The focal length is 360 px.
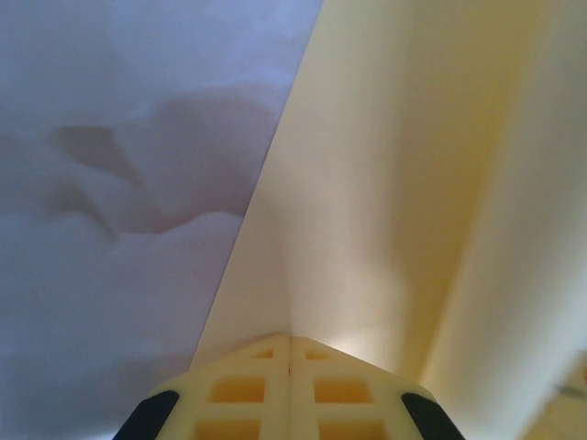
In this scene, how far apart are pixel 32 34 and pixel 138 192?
28 millimetres

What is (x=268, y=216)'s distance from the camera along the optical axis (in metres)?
0.079

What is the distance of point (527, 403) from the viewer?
9.5cm

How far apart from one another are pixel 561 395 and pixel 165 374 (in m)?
0.100

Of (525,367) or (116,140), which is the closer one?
(116,140)

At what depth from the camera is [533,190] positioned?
0.106 metres

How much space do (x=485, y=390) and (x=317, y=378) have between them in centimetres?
6.6

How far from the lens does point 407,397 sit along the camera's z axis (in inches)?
2.45

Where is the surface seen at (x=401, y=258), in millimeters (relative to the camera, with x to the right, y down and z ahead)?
(31, 10, 97)

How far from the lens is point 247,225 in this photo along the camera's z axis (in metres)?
0.078

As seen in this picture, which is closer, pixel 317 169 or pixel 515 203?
pixel 317 169

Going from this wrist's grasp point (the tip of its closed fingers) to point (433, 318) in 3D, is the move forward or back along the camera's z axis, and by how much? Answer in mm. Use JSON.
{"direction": "forward", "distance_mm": 18}

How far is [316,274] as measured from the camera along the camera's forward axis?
8.9 cm

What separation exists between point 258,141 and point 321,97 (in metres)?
0.016

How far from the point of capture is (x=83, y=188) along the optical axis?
6.3cm

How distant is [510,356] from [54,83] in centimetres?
12.9

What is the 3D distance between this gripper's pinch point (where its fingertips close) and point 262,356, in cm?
1.6

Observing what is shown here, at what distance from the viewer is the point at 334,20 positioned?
0.228ft

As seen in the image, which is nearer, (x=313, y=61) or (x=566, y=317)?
(x=313, y=61)

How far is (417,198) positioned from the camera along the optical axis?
0.301ft

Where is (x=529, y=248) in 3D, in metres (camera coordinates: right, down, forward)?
(0.071, 0.008, 0.105)

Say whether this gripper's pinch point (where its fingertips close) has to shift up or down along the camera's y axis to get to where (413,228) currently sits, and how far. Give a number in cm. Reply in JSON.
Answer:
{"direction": "up", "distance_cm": 3.3}

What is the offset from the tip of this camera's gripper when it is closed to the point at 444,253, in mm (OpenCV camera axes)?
(44, -26, 9)

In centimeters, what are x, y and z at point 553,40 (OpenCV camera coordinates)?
(6.9, -4.7, 9.3)

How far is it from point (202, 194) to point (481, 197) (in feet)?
0.254
